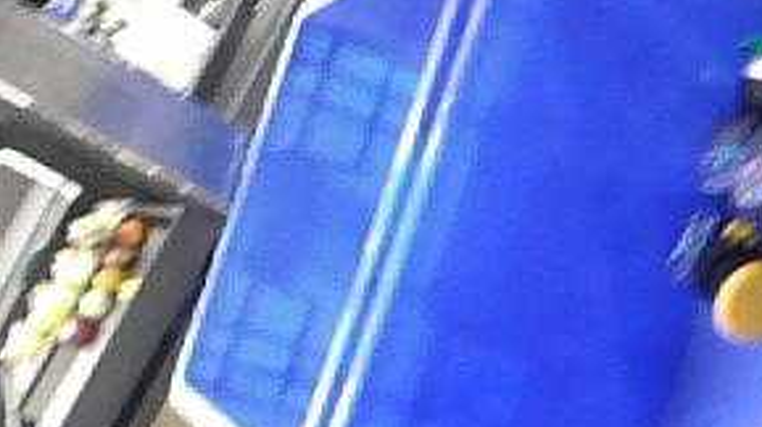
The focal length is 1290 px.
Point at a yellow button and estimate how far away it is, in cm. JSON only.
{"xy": [758, 304], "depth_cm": 54.9}
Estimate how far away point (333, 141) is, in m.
0.939
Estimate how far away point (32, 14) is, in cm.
90.3
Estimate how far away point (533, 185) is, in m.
0.591
